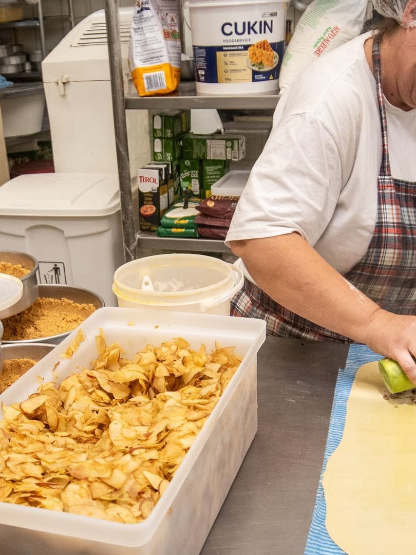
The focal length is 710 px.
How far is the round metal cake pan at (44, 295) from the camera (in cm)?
187.6
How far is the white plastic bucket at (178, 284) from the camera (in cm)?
129.8
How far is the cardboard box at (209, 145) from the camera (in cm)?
263.9
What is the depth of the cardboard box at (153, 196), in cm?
260.0
